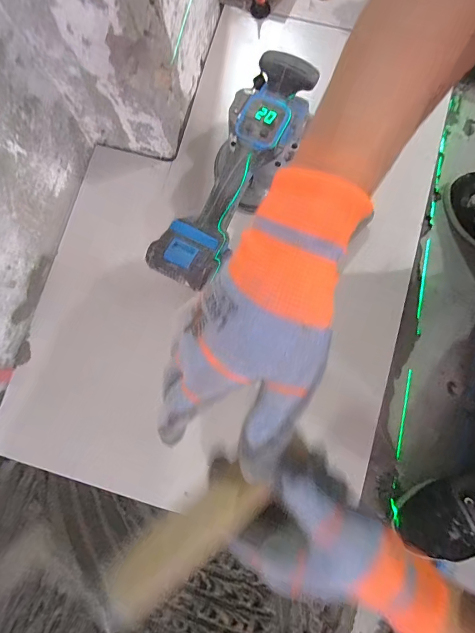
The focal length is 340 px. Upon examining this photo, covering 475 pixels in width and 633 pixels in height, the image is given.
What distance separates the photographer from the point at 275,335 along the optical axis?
0.168 m

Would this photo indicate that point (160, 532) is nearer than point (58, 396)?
Yes

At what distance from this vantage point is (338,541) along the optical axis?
0.211 meters

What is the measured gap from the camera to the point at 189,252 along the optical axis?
38.2 centimetres

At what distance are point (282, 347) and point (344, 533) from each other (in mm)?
134

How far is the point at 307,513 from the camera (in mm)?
213

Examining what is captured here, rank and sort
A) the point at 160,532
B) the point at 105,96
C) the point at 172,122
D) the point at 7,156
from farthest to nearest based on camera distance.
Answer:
1. the point at 172,122
2. the point at 105,96
3. the point at 7,156
4. the point at 160,532

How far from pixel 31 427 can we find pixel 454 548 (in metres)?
0.585

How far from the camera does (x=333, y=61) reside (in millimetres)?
577

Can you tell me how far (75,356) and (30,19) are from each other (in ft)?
1.326

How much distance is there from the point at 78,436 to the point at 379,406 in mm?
429

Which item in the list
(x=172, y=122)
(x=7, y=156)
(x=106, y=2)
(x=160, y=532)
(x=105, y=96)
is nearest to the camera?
(x=160, y=532)

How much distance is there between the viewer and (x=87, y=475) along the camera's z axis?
0.480m

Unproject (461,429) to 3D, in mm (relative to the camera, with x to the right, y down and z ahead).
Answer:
(343, 173, 525)

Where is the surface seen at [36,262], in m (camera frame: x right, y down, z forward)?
(-0.292, -0.078, 0.498)

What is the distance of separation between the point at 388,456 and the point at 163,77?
597 millimetres

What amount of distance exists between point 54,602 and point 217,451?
0.441m

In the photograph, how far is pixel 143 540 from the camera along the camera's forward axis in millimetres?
210

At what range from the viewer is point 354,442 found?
47.3 cm

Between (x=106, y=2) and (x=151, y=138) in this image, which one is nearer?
(x=106, y=2)

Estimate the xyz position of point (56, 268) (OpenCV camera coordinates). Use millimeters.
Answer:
(-278, -75, 530)

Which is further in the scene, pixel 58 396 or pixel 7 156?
pixel 58 396

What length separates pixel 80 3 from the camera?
1.049 ft
